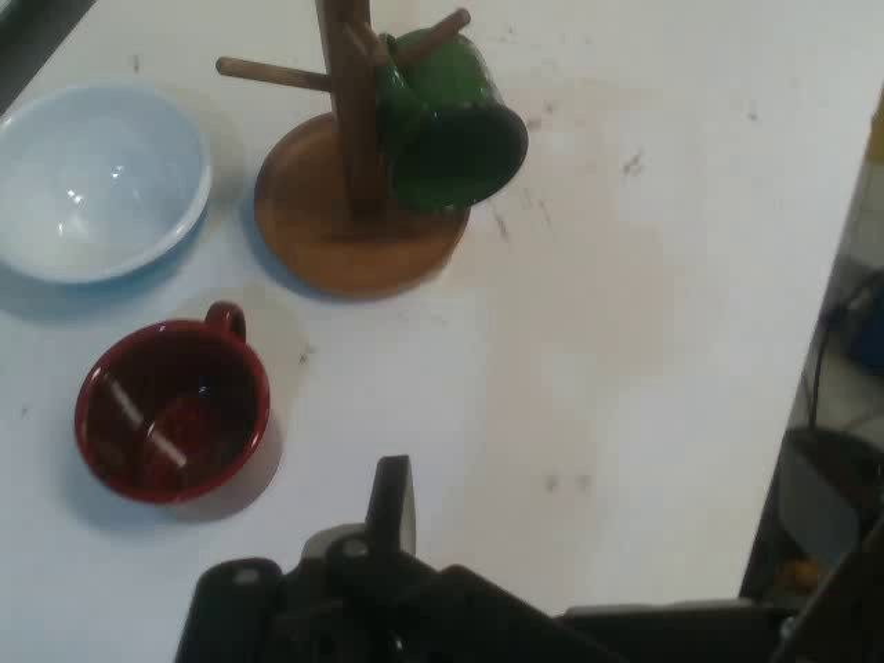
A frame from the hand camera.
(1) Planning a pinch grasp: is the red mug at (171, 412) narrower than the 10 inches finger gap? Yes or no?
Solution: Yes
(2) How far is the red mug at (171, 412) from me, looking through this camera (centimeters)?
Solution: Approximately 51.8 centimeters
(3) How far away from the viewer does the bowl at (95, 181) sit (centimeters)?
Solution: Approximately 57.1 centimeters
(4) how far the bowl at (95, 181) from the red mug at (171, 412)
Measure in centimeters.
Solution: Approximately 17.5 centimeters
